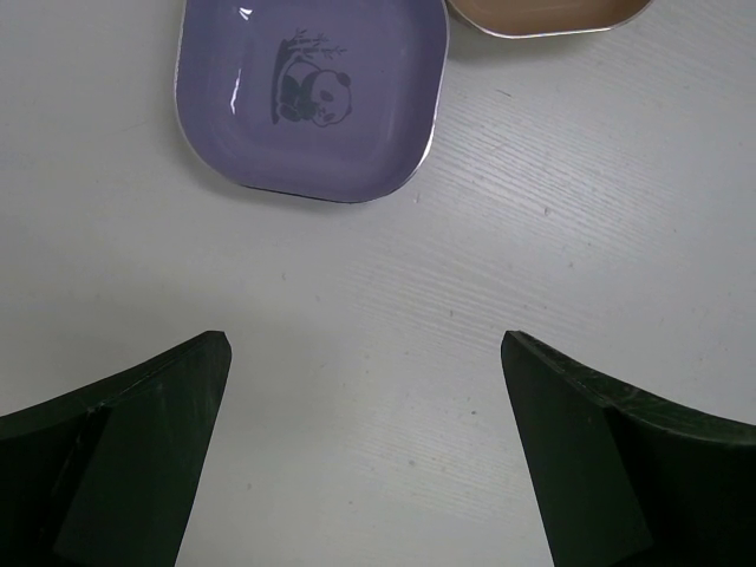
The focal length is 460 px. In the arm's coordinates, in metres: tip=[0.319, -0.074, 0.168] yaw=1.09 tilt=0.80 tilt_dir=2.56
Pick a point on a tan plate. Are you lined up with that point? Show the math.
Tan plate: pixel (504, 18)
Spot straight below the gripper: (348, 293)
Gap right in the picture ≈ 0.100 m
Gap up in the picture ≈ 0.171 m
Picture right, in the arm's axes = (cos(yaw), sin(yaw)) = (cos(1.09), sin(1.09)) = (0.462, 0.887)
Picture up, in the arm's axes = (-sin(yaw), cos(yaw)) = (-0.887, 0.462)
Move = gap right · picture right + gap up · picture up = 0.100 · (0.462, 0.887) + 0.171 · (-0.887, 0.462) = (-0.105, 0.168) m
Goal = tip + move = (0.319, -0.074) + (-0.105, 0.168) = (0.214, 0.094) m
Distance to move = √((-0.105)² + 0.168²) = 0.198 m
Lined up (within 0.02 m)? 0.198 ≥ 0.02, so no
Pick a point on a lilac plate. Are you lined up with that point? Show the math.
Lilac plate: pixel (308, 97)
Spot straight below the gripper: (348, 293)
Gap right in the picture ≈ -0.022 m
Gap up in the picture ≈ 0.122 m
Picture right, in the arm's axes = (cos(yaw), sin(yaw)) = (cos(1.09), sin(1.09)) = (0.462, 0.887)
Picture up, in the arm's axes = (-sin(yaw), cos(yaw)) = (-0.887, 0.462)
Move = gap right · picture right + gap up · picture up = -0.022 · (0.462, 0.887) + 0.122 · (-0.887, 0.462) = (-0.118, 0.037) m
Goal = tip + move = (0.319, -0.074) + (-0.118, 0.037) = (0.201, -0.037) m
Distance to move = √((-0.118)² + 0.037²) = 0.124 m
Lined up (within 0.02 m)? 0.124 ≥ 0.02, so no
